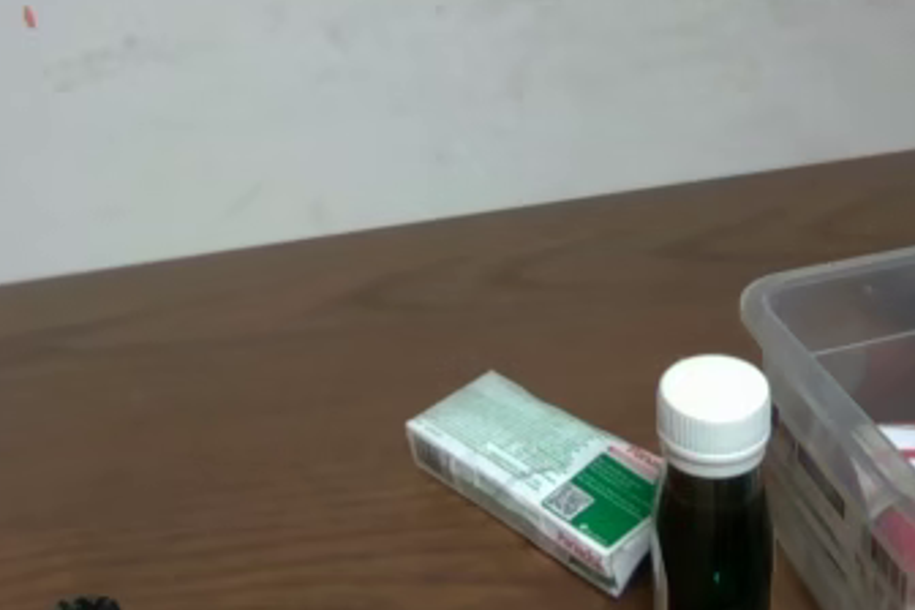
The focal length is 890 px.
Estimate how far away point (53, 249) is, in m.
0.596
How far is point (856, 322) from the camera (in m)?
0.321
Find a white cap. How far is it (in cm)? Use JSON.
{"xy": [714, 393], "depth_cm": 22.9}
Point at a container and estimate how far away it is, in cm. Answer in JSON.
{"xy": [913, 333], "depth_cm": 33.0}
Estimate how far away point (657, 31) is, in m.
0.579
